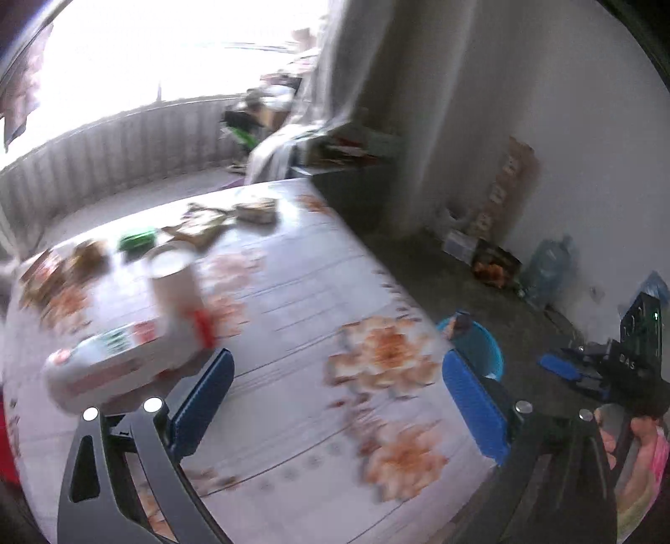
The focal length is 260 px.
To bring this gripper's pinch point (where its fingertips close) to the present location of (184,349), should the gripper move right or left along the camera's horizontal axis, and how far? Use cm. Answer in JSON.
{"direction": "left", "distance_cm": 14.0}

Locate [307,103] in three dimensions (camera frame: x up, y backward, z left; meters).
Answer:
(0.794, -0.938, 0.126)

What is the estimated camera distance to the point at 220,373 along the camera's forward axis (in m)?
0.094

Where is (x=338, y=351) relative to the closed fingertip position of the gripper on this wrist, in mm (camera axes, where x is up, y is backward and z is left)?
(-41, -148, -3)

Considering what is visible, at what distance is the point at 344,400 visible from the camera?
0.238m

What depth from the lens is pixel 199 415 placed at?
0.072 metres

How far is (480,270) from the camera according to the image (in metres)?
1.241

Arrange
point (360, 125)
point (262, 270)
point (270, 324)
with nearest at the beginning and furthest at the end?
point (270, 324), point (262, 270), point (360, 125)

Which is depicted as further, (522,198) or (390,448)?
(522,198)

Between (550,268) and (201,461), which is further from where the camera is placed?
(550,268)

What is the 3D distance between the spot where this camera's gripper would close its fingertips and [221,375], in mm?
59

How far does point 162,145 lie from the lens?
52.83 inches

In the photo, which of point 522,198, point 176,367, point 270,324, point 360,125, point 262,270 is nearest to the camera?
point 176,367

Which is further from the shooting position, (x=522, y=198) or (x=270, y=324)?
(x=522, y=198)

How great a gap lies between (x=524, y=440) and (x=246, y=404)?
8.96 inches

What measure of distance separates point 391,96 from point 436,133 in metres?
0.306

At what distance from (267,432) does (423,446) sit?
0.152m

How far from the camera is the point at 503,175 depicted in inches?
45.25

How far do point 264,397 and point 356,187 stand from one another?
3.169 ft

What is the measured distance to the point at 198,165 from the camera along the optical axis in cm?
165.6

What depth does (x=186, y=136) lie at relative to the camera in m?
1.431

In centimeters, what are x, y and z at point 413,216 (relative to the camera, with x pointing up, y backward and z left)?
(36.5, -136.1, -43.3)

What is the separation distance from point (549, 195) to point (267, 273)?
5.497ft

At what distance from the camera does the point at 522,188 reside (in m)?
1.216

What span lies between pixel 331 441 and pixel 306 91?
1210mm

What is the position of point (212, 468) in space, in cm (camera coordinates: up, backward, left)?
(-16.1, -16.1, 10.7)

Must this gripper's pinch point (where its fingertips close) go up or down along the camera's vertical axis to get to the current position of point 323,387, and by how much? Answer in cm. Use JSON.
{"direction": "down", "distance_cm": 7.1}
